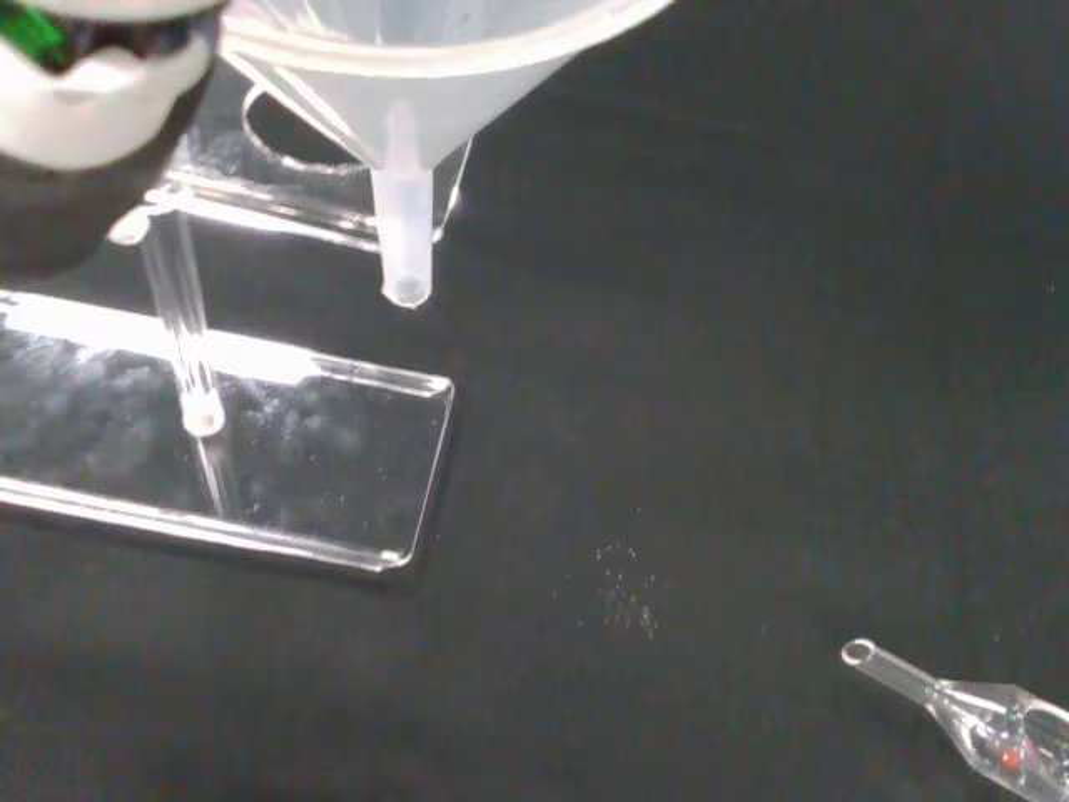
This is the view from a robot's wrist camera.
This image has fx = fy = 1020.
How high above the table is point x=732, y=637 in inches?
0.0 in

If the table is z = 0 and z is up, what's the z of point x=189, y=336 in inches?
2.6 in

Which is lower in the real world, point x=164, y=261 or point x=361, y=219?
point x=164, y=261

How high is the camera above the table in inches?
14.8 in

